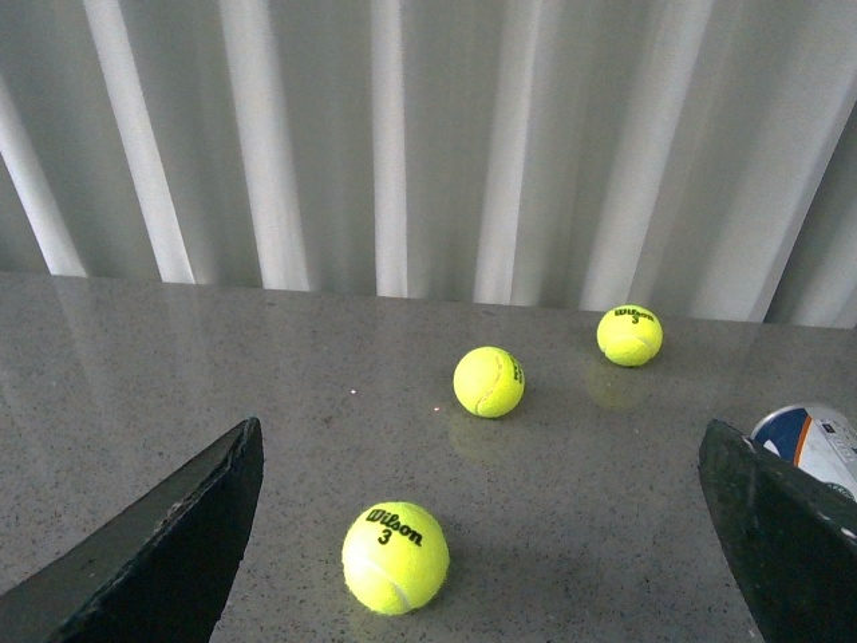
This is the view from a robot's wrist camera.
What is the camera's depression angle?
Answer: around 30 degrees
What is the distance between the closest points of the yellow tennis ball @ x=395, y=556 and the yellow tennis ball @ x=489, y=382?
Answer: around 152 mm
